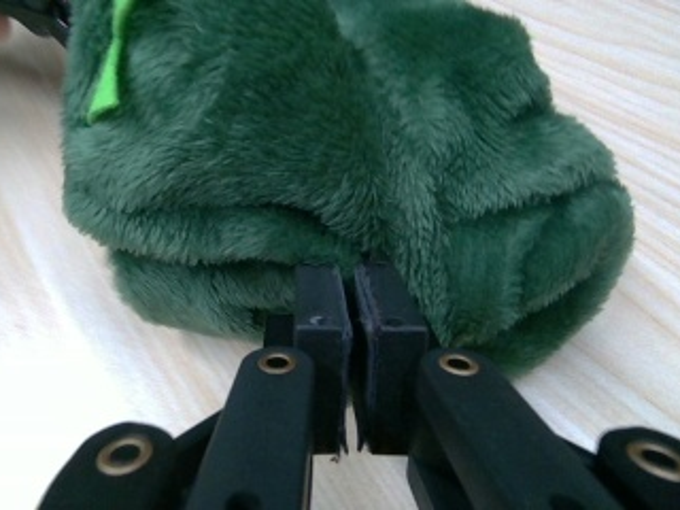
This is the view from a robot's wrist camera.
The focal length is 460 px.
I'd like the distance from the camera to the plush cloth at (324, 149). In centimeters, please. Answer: 10.9 cm
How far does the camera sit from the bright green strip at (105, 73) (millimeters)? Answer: 103 mm
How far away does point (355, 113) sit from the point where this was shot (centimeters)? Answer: 11.0 cm
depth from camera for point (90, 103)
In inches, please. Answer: 4.2 in
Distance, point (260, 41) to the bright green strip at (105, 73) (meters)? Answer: 0.038 m
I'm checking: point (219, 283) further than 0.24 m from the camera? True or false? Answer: False
